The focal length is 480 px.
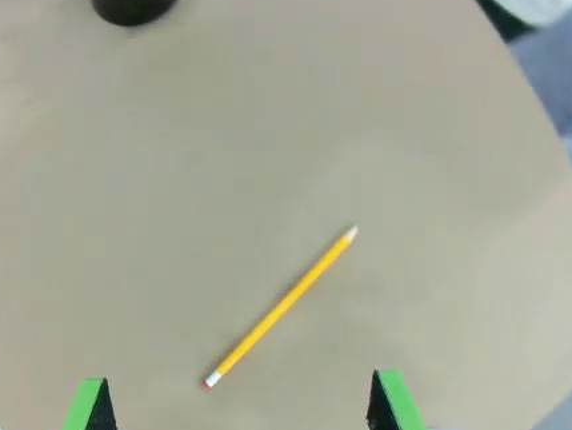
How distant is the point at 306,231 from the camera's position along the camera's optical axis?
0.40 m

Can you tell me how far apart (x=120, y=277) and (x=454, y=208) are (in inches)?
11.55

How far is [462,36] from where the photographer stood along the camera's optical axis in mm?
423

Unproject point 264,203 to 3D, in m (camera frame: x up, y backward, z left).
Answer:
(0.009, -0.395, 0.017)

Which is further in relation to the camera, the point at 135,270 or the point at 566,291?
the point at 566,291

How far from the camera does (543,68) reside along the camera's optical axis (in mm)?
1426

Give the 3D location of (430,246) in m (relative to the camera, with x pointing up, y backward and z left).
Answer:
(-0.026, -0.413, -0.127)

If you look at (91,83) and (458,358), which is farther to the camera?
(458,358)

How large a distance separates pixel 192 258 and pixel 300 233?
0.09 meters

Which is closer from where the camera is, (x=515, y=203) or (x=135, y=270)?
(x=135, y=270)

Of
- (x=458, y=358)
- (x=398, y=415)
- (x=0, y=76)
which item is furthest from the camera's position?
(x=458, y=358)

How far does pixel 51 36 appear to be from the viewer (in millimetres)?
374

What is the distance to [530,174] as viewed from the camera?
428 mm

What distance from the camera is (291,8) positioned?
15.84 inches

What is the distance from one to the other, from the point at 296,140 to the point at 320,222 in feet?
0.23

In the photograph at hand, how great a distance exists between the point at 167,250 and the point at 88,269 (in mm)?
69

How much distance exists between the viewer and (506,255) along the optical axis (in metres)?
0.42

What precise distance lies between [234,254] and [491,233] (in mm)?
235

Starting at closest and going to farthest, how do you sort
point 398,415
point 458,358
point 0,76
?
point 398,415, point 0,76, point 458,358

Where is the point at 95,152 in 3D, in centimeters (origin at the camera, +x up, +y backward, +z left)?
(5.3, -37.7, 15.6)

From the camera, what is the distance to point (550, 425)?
56.61 inches

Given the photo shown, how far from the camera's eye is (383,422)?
120 millimetres

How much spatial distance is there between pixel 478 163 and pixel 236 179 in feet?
0.72
